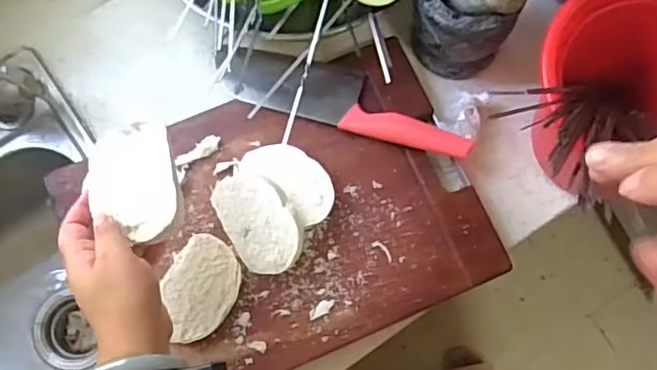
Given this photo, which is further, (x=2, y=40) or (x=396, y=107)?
(x=2, y=40)

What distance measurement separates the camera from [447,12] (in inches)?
22.10

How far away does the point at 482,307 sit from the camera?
1.342 meters

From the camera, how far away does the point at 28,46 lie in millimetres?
686

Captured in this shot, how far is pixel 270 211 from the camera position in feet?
1.771

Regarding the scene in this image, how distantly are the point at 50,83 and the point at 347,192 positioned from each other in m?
0.359

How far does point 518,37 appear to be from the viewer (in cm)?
66.8

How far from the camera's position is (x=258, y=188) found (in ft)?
1.781

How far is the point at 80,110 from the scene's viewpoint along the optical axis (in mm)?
661

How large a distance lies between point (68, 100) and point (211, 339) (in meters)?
0.323

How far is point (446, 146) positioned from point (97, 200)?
0.324 metres

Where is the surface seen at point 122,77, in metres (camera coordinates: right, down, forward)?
(-0.232, -0.117, 0.674)

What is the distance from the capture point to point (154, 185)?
0.479 meters

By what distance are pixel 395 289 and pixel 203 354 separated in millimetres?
193

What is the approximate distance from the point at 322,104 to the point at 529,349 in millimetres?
926

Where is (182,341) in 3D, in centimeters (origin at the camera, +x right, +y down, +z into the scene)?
(-13.6, 14.6, 52.4)

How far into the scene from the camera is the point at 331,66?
0.629 meters

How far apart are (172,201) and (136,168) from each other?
0.151ft

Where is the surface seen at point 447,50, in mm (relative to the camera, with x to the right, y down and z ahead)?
(120, -131, 598)
